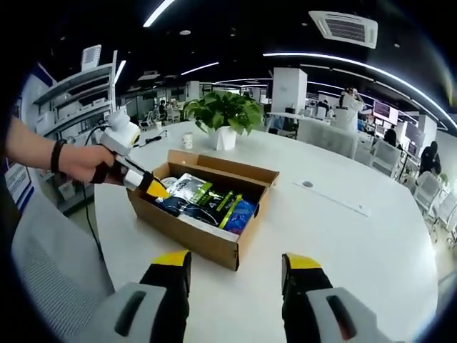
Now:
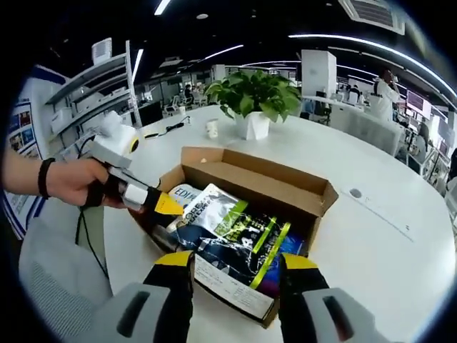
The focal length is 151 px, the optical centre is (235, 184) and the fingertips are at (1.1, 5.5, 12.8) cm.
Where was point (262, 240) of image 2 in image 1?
[222, 204]
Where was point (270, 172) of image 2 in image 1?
[234, 170]
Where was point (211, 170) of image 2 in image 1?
[190, 165]
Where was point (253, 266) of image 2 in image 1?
[217, 219]
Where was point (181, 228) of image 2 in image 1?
[166, 199]
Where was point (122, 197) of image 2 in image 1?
[123, 179]
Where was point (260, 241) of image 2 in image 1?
[221, 204]
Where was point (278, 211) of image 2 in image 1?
[236, 188]
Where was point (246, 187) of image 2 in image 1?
[215, 173]
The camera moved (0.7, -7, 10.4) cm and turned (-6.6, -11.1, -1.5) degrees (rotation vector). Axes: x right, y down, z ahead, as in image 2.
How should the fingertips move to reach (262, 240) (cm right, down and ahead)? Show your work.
Same point in image 1: (222, 204)
Lens distortion: too large to triangulate
Depth ≈ 19.5 cm
Right of the camera ≈ 3.6 cm
Down from the camera ≈ 7.8 cm
From the fingertips = (right, down, depth) - fingertips = (3.6, 7.8, 19.5) - (1.1, 5.5, 12.8) = (2.5, 2.3, 6.7) cm
Would closing now pinch that exact spot? no
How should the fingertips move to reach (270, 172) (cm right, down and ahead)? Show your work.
Same point in image 1: (234, 170)
Lens distortion: small
Corrected for the turn = (234, 170) rotated by (6.6, 11.1, 1.5) degrees = (264, 152)
Parallax in y = 152 - 172 = -20 px
Pixels from centre = 152 - 184 = -32 px
Depth = (focal length * move down - pixels from centre * move ahead) / parallax = (151 * (-7) - (-32) * 10.4) / (-20) = (-1057 - (-332.8)) / (-20) = -724.2 / (-20) = 36.2 cm
Right of the camera = (x - centre x) * depth / focal length = (270 - 235) * 36.2 / 151 = 8.4 cm
Down from the camera = (y - centre y) * depth / focal length = (172 - 184) * 36.2 / 151 = -2.9 cm
From the fingertips = (right, down, depth) - fingertips = (8.4, -2.9, 36.2) - (1.1, 5.5, 12.8) = (7.3, -8.4, 23.4) cm
Would closing now pinch that exact spot? no
